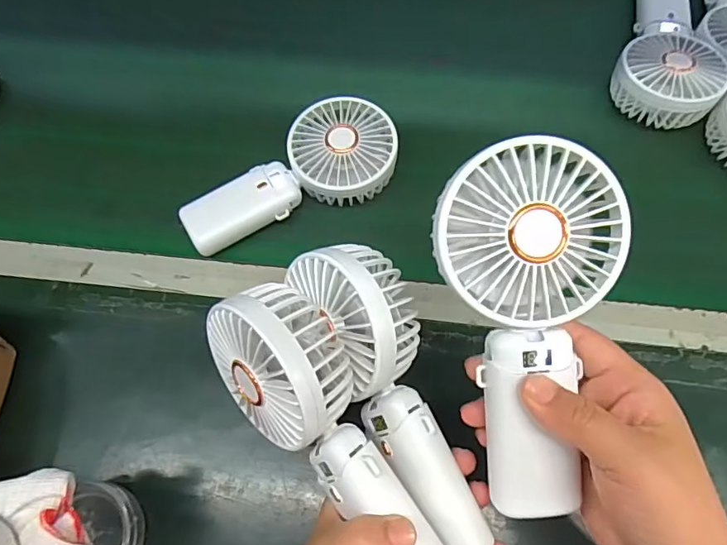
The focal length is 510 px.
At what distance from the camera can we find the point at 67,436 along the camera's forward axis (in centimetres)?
35.3

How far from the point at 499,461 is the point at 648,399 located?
7.5 centimetres

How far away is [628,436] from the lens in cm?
22.6

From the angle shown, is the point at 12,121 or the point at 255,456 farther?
the point at 12,121

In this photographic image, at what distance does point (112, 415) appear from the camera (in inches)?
13.91

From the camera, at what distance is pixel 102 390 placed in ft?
1.178

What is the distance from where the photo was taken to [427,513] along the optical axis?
27.0cm

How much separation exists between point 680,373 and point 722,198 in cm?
18.1

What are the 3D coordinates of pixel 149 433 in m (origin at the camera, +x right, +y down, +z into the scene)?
(-0.148, 0.111, 0.348)

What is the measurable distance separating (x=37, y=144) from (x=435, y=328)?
0.388 m

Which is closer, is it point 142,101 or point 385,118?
point 385,118

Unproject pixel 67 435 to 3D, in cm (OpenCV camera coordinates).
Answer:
(-20.8, 11.5, 35.4)

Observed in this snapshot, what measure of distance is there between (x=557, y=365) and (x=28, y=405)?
0.352 meters

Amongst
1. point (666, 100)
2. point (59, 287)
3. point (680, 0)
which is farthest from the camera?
point (680, 0)

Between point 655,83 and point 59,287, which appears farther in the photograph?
point 655,83

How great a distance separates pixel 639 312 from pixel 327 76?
34.6cm

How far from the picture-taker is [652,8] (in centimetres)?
50.5

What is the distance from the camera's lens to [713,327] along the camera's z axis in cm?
40.0

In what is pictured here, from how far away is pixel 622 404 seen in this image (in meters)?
0.246

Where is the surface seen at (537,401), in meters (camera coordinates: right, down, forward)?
(0.080, 0.060, 0.243)

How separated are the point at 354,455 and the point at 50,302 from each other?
270 millimetres

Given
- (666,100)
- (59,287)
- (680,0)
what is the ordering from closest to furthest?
(59,287)
(666,100)
(680,0)

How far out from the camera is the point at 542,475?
0.255 m
